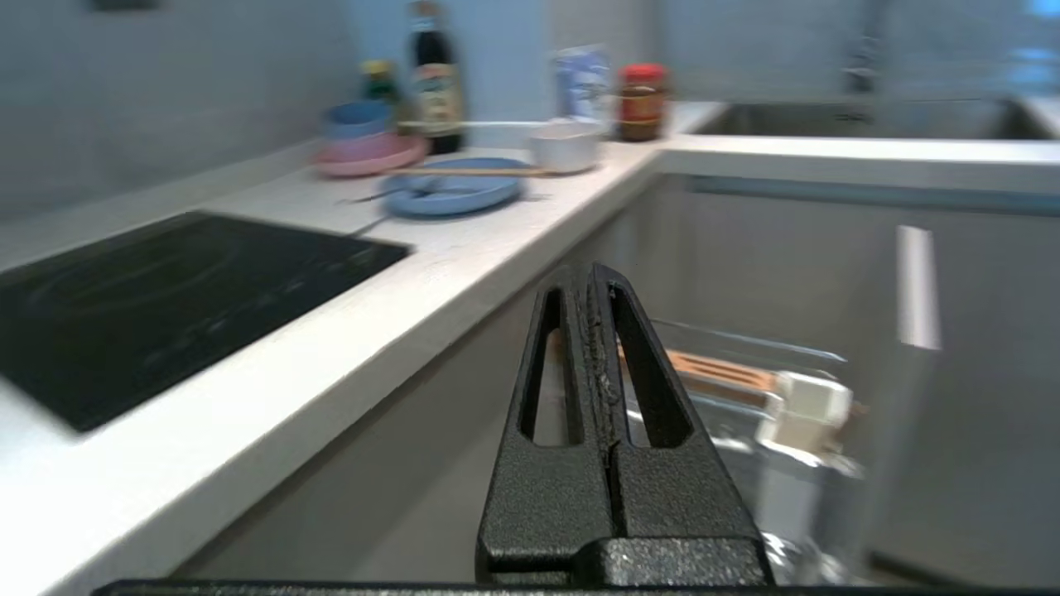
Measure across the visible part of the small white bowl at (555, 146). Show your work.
Real size: about 9.7 cm
Opposite edges: (530, 146), (599, 146)
Apparent size = 599 - 530 = 69 px
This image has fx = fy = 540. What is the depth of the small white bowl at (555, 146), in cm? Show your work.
Depth = focal length * real size / apparent size = 540 * 9.7 / 69 = 75.9 cm
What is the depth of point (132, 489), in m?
0.274
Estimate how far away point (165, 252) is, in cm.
58.9
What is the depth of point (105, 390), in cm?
35.3
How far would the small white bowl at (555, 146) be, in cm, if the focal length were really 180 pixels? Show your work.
Depth = focal length * real size / apparent size = 180 * 9.7 / 69 = 25.3 cm
